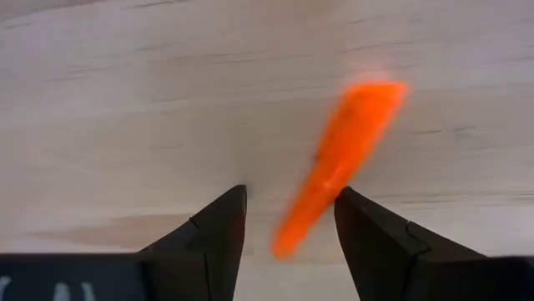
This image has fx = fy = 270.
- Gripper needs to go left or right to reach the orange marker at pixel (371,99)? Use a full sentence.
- To grasp the orange marker at pixel (371,99), the jaws have to slide right.
